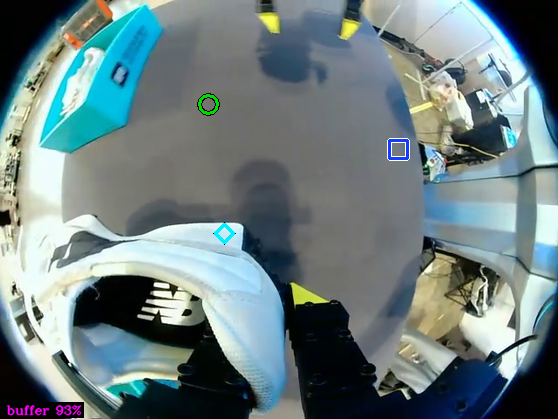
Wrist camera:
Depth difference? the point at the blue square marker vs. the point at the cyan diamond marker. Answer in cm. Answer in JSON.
{"answer_cm": 18.0}
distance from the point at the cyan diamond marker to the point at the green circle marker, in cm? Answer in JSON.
{"answer_cm": 27.5}
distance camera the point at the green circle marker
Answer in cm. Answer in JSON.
{"answer_cm": 27.6}
